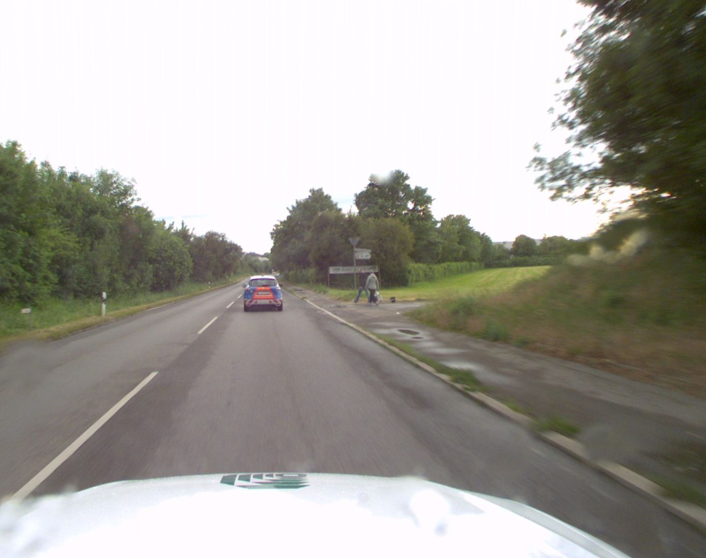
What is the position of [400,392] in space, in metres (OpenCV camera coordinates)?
(0.52, 1.43, 7.00)

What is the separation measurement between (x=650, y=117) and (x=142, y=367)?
8.61 metres

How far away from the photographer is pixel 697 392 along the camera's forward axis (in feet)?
21.9

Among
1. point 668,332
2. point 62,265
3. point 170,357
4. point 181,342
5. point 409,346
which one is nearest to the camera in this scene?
point 668,332

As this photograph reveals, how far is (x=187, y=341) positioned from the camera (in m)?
11.8

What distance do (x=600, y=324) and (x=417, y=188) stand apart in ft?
208

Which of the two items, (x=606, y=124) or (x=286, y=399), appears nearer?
(x=286, y=399)

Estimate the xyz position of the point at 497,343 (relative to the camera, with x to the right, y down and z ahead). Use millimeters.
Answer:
(2622, 1230, 10873)

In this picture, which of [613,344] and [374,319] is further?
[374,319]

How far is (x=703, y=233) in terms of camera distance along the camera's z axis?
8.09 meters

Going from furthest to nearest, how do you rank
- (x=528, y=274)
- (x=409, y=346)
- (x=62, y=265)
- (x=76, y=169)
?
(x=76, y=169) > (x=62, y=265) > (x=528, y=274) > (x=409, y=346)

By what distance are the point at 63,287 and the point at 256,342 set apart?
18.7 meters

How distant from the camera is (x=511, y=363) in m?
8.81

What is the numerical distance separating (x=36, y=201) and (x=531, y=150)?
65.3 feet

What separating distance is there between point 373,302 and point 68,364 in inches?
730

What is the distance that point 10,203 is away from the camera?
64.6 feet

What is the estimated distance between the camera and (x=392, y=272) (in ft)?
177

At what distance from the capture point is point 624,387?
705cm

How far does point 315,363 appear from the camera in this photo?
358 inches

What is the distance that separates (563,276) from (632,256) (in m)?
1.71

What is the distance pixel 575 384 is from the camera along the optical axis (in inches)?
290

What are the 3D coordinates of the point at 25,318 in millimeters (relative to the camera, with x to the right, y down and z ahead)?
(-11440, 1391, 16615)

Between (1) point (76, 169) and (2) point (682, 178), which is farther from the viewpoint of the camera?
(1) point (76, 169)
